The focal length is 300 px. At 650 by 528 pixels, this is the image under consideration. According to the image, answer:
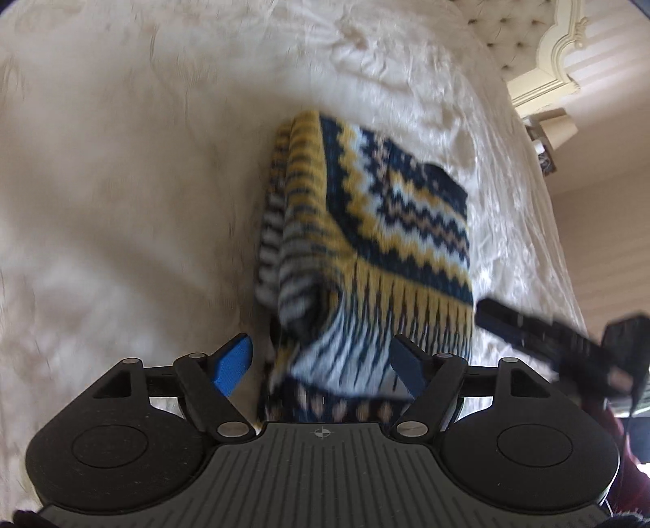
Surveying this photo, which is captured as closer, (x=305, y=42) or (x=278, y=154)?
(x=278, y=154)

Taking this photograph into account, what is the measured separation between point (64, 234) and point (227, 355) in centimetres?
11.0

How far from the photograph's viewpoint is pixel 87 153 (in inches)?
4.82

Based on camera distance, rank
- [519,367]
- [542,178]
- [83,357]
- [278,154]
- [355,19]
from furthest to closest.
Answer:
[542,178], [355,19], [278,154], [83,357], [519,367]

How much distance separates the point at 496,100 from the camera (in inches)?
35.66

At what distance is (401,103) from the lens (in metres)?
0.368

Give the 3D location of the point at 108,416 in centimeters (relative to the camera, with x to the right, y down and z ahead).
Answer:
(-5.3, 3.7, 5.5)

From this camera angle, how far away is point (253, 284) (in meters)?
0.189

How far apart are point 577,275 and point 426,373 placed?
7.160ft

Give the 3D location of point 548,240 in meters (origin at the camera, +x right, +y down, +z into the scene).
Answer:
(0.780, -0.102, 0.821)

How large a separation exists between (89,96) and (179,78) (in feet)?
0.228

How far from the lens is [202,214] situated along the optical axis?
0.172 metres

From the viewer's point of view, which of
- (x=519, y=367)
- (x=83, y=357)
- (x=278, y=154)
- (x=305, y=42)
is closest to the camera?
(x=519, y=367)

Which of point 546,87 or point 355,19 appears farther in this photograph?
point 546,87

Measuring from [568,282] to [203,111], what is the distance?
1.177 metres

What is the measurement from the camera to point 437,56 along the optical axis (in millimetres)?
577

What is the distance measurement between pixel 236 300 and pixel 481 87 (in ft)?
3.577

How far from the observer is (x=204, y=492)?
40 millimetres

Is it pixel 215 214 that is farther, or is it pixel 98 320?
pixel 215 214

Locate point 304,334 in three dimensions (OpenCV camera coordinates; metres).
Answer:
(-0.009, 0.035, 0.164)

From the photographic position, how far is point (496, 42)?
0.989 meters

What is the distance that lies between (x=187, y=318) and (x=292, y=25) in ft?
1.048

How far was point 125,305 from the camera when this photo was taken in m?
0.138
